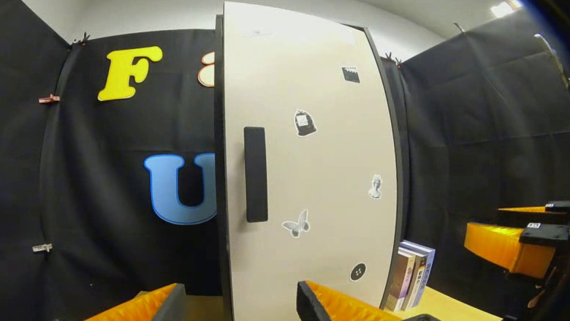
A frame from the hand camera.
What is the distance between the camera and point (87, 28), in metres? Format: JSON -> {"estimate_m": 0.78}
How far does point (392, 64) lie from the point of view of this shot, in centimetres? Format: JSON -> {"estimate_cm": 124}
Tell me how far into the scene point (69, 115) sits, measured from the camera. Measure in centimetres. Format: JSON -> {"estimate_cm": 68}
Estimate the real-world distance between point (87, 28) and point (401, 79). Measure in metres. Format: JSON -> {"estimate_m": 1.92}
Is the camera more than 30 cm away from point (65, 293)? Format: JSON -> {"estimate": true}
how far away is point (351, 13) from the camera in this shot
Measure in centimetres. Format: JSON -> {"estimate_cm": 101}
